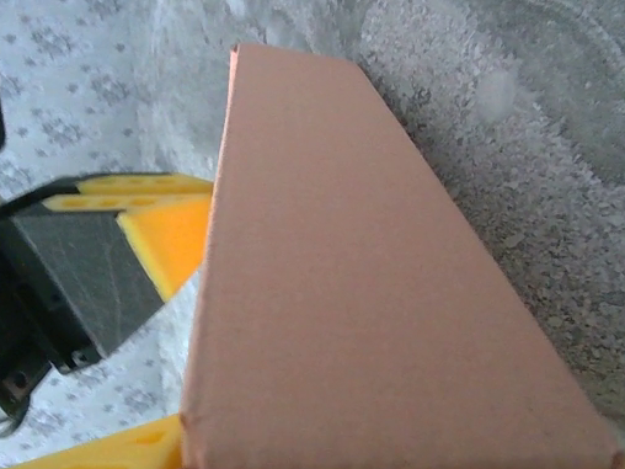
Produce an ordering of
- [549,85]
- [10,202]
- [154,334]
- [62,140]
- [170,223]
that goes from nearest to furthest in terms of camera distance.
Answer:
[549,85] < [170,223] < [10,202] < [62,140] < [154,334]

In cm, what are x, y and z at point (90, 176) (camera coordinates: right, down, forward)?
(-9.6, -2.5, 21.0)

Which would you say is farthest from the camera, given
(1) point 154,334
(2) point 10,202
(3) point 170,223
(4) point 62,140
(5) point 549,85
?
(1) point 154,334

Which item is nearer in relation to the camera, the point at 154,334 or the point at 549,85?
the point at 549,85

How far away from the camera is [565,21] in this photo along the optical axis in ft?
0.313

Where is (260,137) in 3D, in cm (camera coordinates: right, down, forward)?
(-1.1, -2.1, 10.7)

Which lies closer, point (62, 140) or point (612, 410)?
point (612, 410)

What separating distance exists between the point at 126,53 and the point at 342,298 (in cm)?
72.6

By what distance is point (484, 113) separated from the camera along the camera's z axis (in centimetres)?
11.6

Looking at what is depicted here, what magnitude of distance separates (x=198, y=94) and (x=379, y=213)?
30.5 centimetres

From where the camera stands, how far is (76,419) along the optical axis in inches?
27.60

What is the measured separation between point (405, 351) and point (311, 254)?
2.2 cm

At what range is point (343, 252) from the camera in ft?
0.246

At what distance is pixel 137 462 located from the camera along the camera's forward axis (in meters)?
0.070

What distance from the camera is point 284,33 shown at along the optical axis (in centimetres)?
21.6

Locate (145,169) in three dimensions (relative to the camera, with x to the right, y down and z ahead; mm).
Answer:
(-221, -86, 648)

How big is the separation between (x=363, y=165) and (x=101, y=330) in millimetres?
124

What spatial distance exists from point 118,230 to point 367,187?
10.0 centimetres

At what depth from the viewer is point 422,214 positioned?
87 mm

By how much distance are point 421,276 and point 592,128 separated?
51mm

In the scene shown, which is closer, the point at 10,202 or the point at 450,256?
the point at 450,256

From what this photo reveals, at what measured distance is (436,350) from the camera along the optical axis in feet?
0.195

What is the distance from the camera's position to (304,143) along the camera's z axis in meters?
0.106
